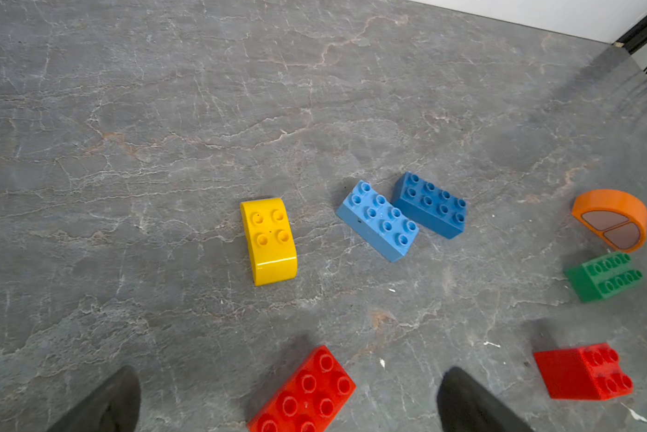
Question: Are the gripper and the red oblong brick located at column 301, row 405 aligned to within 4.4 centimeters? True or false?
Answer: false

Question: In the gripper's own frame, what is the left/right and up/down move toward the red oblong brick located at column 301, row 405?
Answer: 0.7 centimeters right, 9.8 centimeters down

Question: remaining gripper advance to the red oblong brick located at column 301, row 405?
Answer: 5.2 centimeters

